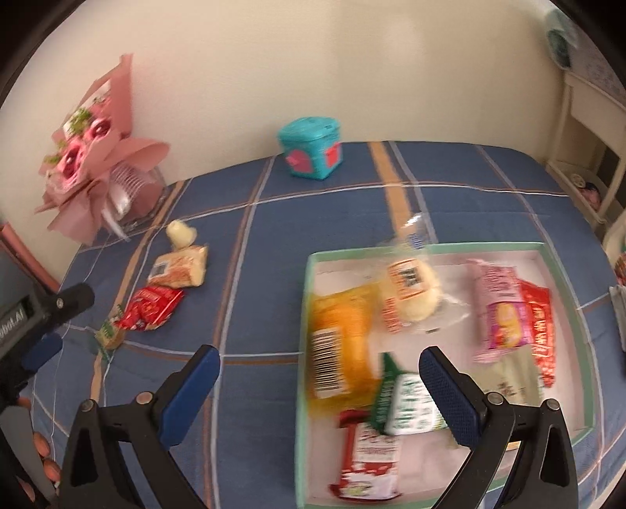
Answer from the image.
How far is the wrapped bun seen at (415, 290) from the shallow green-rimmed box seen at (524, 266)? No need to be exact. Reply in plain English.
Measured point to point, the wrapped bun seen at (415, 290) and the shallow green-rimmed box seen at (524, 266) are 0.18 metres apart.
Where along the depth axis is the spot at pixel (377, 477), counting from the camera? No need to be exact. Reply in plain English.
From the lens, the spot at pixel (377, 477) is about 0.12 metres away.
Estimate depth: the wrapped bun seen at (415, 290). No need to be exact. Reply in plain English.
The estimated depth of the wrapped bun seen at (415, 290) from the camera is 0.18 metres.
Estimate the distance that separates the spot at pixel (377, 309) and the orange packet seen at (340, 345). No need to be exact. Reply in plain English.
As the crow flies, the spot at pixel (377, 309) to the orange packet seen at (340, 345) is 0.05 metres.
Quick one: depth of the orange packet seen at (340, 345)? No need to be exact. Reply in plain English.
In this image, the depth of the orange packet seen at (340, 345) is roughly 0.16 metres.
What distance separates the spot at pixel (377, 309) from the camera? No need to be exact. Reply in plain English.
From the viewpoint of this photo, the spot at pixel (377, 309) is 0.20 metres away.
How far does the camera sit from the shallow green-rimmed box seen at (524, 266)? No need to be exact. Reply in plain English.
The distance from the camera to the shallow green-rimmed box seen at (524, 266) is 0.21 metres.
